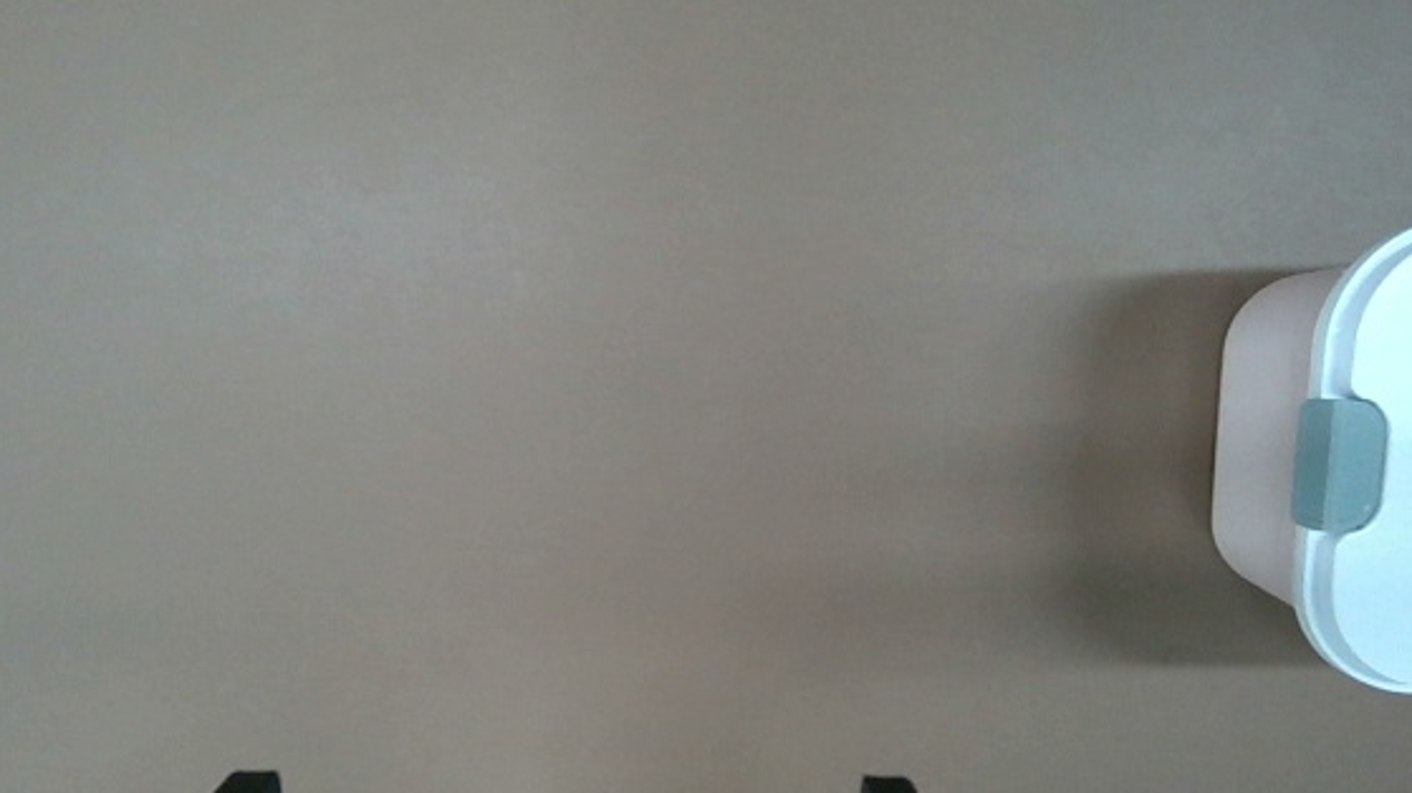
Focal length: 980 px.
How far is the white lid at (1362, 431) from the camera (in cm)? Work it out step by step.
Physical size ≈ 21.2 cm
Edge pixels: (1362, 258), (1362, 680)
Size in the image = 680 − 258 = 422 px
Depth = focal length × physical size ÷ size in the image = 980 × 21.2 ÷ 422 = 49.2 cm
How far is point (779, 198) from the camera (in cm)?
62.1
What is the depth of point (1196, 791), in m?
0.66
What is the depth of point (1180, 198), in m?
0.61
